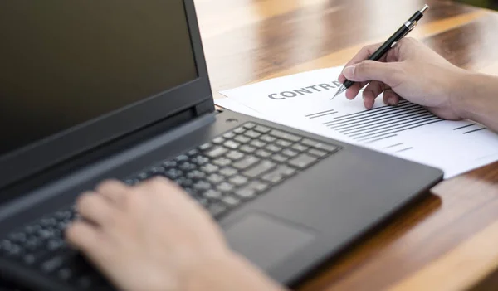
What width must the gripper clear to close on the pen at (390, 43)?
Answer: 0.010m.
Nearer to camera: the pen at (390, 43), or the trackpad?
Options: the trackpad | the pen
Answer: the trackpad
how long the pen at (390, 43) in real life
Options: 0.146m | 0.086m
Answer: 0.146m
